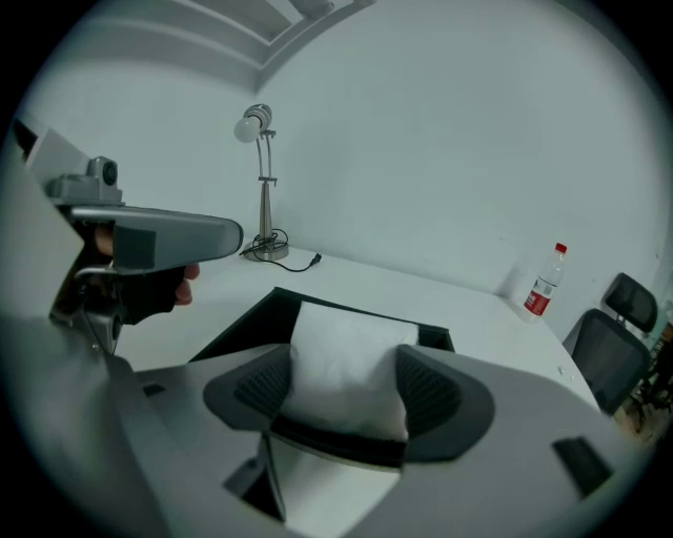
3D distance between point (x=345, y=234) and the white tissue pack at (x=343, y=368):
0.48 m
deeper of point (x=201, y=224) and the silver desk lamp:
the silver desk lamp
sensor-to-open black container at (x=252, y=321) distance:
0.15 m
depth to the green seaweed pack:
not in view
